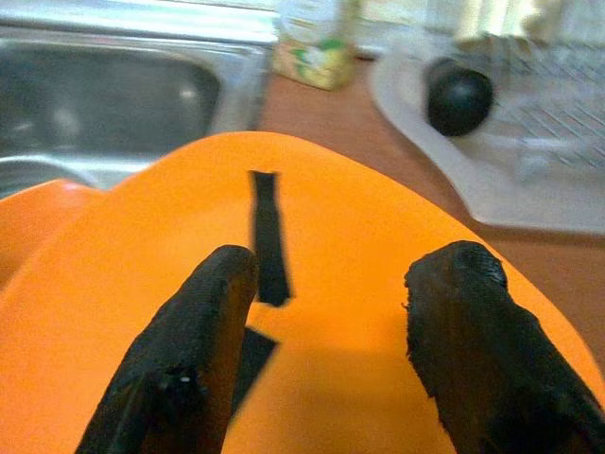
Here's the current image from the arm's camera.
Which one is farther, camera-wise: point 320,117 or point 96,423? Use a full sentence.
Of point 320,117 and point 96,423, the more remote from the camera is point 320,117.
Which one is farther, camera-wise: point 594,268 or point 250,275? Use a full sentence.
Of point 594,268 and point 250,275, the more remote from the camera is point 594,268.
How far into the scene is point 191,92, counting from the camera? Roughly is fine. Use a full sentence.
In camera coordinates, point 191,92 has a depth of 40 cm.
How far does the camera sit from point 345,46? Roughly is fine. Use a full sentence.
From the lens, point 345,46 is about 35 cm away.
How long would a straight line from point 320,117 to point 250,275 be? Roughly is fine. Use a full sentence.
Measured point to point, point 320,117 and point 250,275 are 25 cm apart.
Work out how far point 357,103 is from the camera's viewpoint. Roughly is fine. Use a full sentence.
Relative to the camera, point 357,103 sits at a depth of 35 cm.
